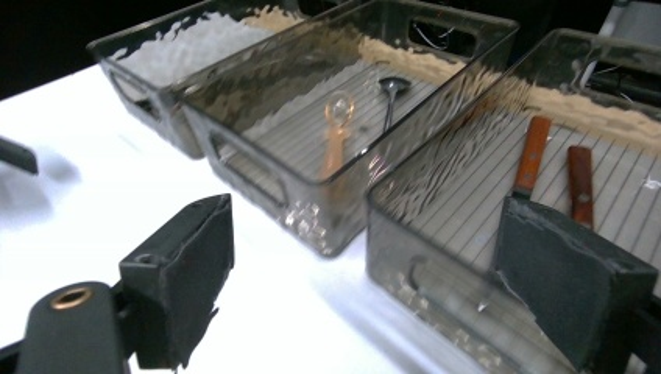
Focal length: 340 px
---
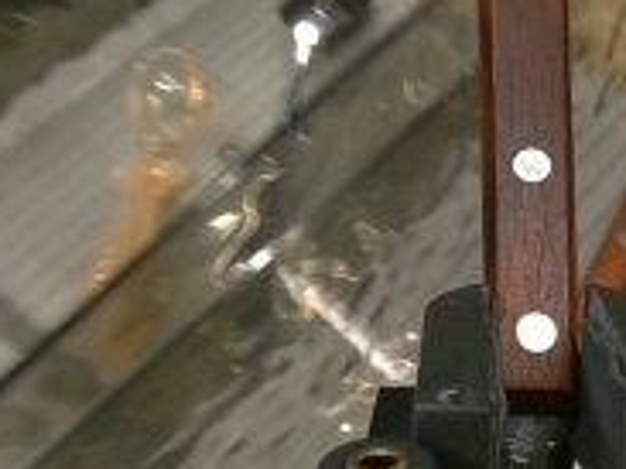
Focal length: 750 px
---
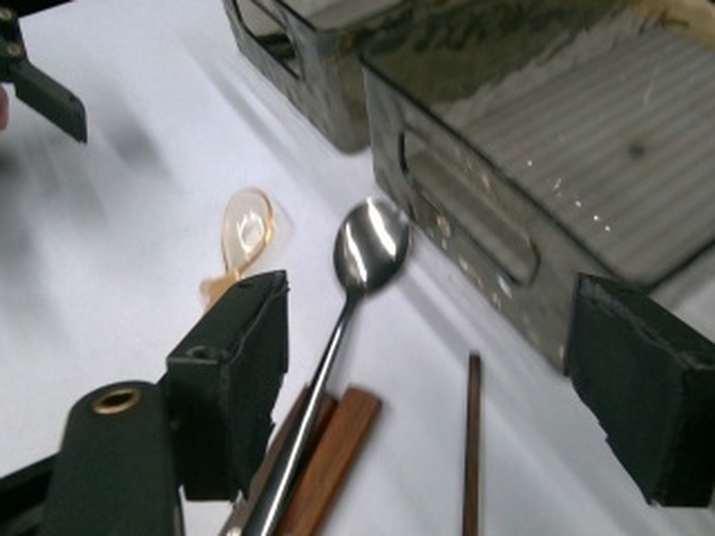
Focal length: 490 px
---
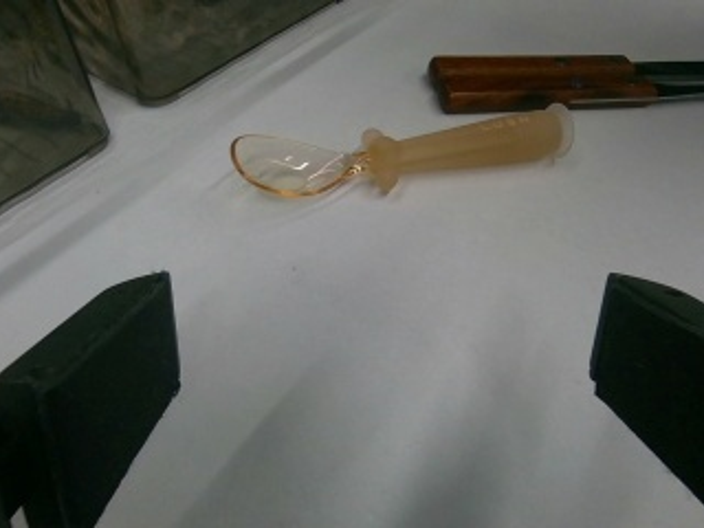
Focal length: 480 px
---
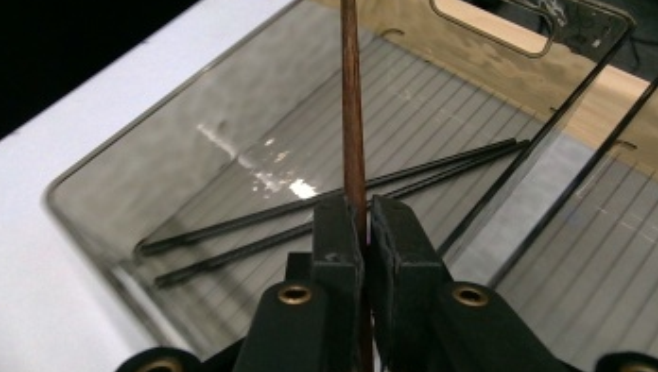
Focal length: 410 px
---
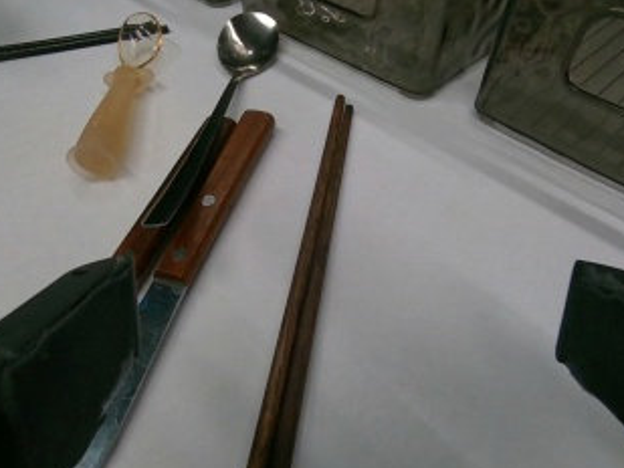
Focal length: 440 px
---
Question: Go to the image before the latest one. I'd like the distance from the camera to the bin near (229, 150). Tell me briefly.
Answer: Depth: 269 millimetres.

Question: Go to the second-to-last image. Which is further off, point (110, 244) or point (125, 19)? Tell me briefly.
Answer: Point (125, 19) is more distant.

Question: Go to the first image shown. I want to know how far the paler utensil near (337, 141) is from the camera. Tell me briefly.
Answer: Approximately 315 millimetres.

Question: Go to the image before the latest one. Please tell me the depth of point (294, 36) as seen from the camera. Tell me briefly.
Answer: I'd estimate 256 millimetres.

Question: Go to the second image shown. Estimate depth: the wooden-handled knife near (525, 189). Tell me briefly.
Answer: 97 millimetres, roughly.

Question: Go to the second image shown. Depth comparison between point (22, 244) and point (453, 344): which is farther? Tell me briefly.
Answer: My answer is point (22, 244).

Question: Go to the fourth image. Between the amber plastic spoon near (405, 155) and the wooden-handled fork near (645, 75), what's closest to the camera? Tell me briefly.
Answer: Should be the amber plastic spoon.

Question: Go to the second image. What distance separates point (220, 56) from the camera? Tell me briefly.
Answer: Point (220, 56) sits about 332 millimetres away.

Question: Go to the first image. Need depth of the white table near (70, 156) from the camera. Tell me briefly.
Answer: 343 millimetres, roughly.

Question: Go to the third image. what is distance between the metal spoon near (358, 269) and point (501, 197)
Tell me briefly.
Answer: About 82 millimetres apart.

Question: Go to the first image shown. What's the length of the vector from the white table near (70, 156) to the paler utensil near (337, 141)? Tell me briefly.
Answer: That's roughly 273 millimetres.

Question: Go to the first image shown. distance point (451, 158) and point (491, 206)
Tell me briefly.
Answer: About 50 millimetres, straight-line.

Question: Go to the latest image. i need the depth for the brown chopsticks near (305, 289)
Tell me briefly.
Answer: That's 155 millimetres.

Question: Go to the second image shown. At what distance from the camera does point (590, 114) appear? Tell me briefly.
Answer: Estimated at 268 millimetres.

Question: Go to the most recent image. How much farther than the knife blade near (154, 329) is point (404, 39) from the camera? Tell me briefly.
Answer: It's 70 millimetres deeper.

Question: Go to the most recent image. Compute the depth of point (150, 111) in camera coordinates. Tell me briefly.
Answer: Around 229 millimetres.

